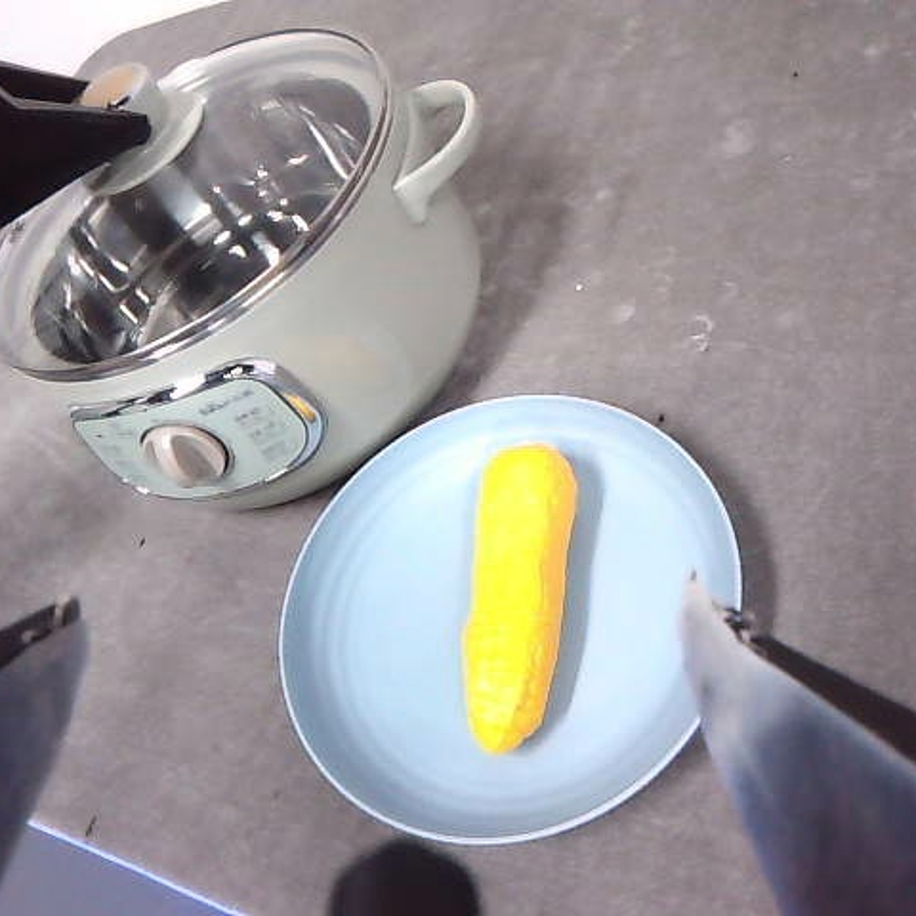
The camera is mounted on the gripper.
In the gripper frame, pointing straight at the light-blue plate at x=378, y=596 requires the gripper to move down.
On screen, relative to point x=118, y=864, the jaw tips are higher.
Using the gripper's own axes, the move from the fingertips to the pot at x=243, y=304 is 0.06 m to the left, 0.00 m up and 0.24 m forward.
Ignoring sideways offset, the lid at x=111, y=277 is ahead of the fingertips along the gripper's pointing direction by 0.40 m.
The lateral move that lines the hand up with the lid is 0.17 m to the left.
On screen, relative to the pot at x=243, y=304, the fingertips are lower.
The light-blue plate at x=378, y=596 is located 0.27 m from the end effector's fingertips.
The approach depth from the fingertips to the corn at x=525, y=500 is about 0.21 m.
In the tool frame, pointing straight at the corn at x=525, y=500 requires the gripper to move down.
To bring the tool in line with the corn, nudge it right.
